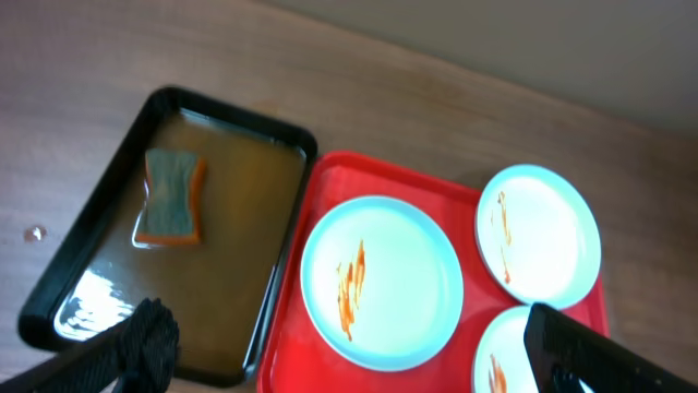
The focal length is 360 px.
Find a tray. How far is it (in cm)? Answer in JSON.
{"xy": [303, 367], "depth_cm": 34.3}
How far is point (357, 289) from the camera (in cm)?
38.5
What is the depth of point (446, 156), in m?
0.50
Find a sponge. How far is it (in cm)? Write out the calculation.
Pixel: (176, 168)
Edge pixels: (167, 244), (174, 151)
Size in pixels = √((174 − 167)² + (244 − 151)²) = 93 px
Physical size ≈ 9.5 cm
Depth = focal length × physical size / size in pixels = 360 × 9.5 / 93 = 36.8 cm
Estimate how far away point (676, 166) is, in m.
0.64
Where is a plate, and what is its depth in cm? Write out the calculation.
Pixel: (406, 305)
Edge pixels: (381, 197), (381, 370)
Size in pixels = 370 − 197 = 173 px
Physical size ≈ 18.5 cm
Depth = focal length × physical size / size in pixels = 360 × 18.5 / 173 = 38.5 cm
